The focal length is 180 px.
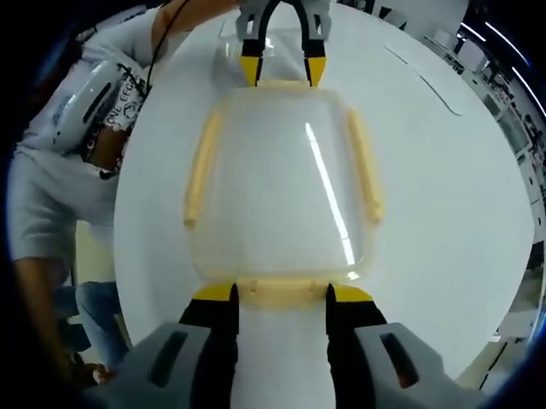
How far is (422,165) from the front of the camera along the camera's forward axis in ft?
0.51

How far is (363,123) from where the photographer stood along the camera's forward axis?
0.559 feet

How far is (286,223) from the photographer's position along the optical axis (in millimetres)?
137

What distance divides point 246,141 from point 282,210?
76mm

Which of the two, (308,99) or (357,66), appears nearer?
(308,99)

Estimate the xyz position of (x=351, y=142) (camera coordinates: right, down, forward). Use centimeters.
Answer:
(6.8, -6.4, 16.1)

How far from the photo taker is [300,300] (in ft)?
0.39

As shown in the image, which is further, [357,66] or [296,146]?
[357,66]

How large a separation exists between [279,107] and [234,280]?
0.17m

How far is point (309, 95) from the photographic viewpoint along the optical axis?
0.600 ft

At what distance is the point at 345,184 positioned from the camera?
147 mm

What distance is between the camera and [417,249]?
5.06 inches

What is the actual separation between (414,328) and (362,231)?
11.5cm

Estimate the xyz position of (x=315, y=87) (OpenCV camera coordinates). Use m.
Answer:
(0.040, -0.147, 0.182)

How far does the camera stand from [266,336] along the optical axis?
110 mm

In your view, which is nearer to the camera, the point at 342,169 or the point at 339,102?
the point at 342,169

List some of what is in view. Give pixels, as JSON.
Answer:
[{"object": "person", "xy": [60, 170]}]

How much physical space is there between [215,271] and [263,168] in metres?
0.09
